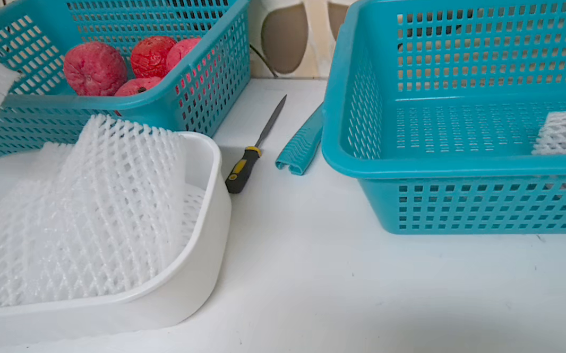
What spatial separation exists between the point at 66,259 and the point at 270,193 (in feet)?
0.560

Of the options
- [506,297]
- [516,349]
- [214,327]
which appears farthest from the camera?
[214,327]

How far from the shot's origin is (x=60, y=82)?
24.43 inches

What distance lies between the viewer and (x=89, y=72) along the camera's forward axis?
1.773 feet

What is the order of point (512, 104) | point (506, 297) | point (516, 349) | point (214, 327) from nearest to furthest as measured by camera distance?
1. point (516, 349)
2. point (506, 297)
3. point (214, 327)
4. point (512, 104)

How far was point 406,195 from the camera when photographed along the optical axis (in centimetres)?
24.1

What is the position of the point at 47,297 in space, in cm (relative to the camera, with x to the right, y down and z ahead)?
(-15.8, 8.0, 27.7)

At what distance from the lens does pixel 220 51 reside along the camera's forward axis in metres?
0.441

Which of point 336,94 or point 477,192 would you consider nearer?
point 477,192

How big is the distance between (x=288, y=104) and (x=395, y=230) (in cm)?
25.3

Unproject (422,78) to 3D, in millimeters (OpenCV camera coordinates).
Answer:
(166, -108, 410)

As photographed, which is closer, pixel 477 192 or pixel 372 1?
pixel 477 192

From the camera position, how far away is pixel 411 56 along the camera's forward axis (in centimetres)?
40.0

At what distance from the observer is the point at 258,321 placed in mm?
275

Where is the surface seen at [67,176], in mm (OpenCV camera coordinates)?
(-170, 3, 334)

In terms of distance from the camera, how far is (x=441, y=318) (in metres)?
0.236

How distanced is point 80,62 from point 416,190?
47.9 centimetres

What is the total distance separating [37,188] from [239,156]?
0.585ft

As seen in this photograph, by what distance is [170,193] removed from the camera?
0.314 metres

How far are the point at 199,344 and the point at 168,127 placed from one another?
19.1cm

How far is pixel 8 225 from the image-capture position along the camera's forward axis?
31.7 cm

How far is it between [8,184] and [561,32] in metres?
0.564
